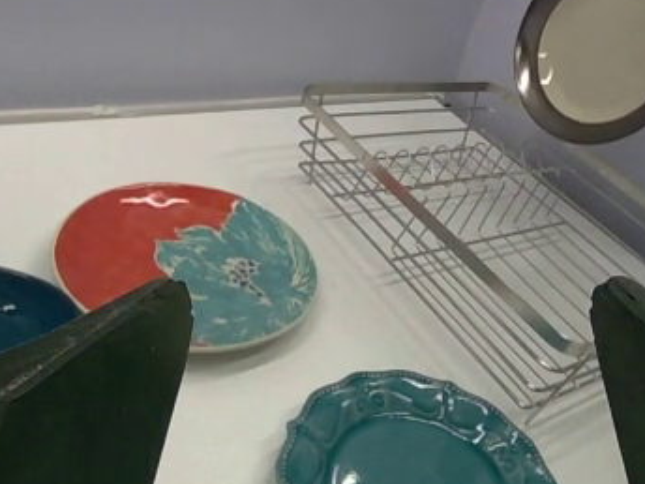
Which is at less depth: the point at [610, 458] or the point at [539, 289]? The point at [610, 458].
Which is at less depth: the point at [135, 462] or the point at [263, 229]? The point at [135, 462].
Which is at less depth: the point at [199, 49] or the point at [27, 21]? The point at [27, 21].
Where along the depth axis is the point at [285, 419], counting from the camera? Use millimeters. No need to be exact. About 544mm.
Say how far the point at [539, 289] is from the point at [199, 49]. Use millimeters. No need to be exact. About 472mm.
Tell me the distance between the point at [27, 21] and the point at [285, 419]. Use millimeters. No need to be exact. About 471mm.
